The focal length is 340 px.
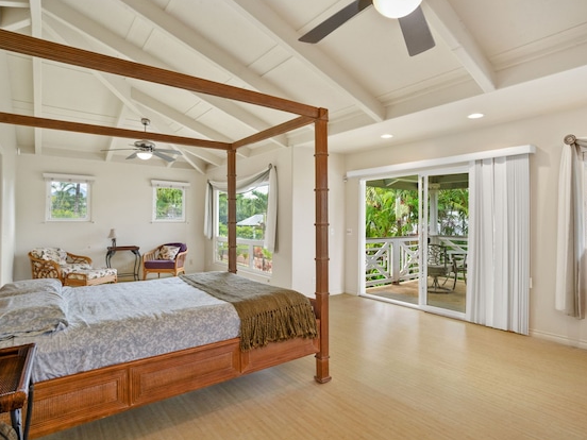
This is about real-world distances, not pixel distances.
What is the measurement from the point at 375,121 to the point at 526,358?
2835 mm

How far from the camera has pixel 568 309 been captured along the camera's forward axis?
334 cm

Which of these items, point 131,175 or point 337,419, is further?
point 131,175

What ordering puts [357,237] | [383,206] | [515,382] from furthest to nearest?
[383,206], [357,237], [515,382]

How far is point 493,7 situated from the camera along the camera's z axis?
247cm

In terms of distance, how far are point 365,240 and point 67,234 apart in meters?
5.65

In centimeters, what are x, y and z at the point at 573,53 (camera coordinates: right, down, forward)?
(211, -125, 252)

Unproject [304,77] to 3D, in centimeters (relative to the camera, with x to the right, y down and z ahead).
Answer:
(13, -158, 379)

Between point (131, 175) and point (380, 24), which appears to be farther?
point (131, 175)

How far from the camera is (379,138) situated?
4743mm

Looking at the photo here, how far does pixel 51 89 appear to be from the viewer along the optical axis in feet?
16.8

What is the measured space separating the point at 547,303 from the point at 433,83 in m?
2.63

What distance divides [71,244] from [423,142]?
6.63 m

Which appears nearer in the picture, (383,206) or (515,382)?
(515,382)

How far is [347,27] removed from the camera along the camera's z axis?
2969 mm

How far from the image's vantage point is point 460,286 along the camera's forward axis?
5377 mm

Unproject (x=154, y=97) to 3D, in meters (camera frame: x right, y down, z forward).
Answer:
(-2.10, -1.87, 5.30)

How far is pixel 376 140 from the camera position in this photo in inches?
191

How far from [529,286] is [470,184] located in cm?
134

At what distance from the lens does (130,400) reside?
6.96 ft

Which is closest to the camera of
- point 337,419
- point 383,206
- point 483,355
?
point 337,419

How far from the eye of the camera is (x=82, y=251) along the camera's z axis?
271 inches

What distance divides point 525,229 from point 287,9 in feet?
10.9
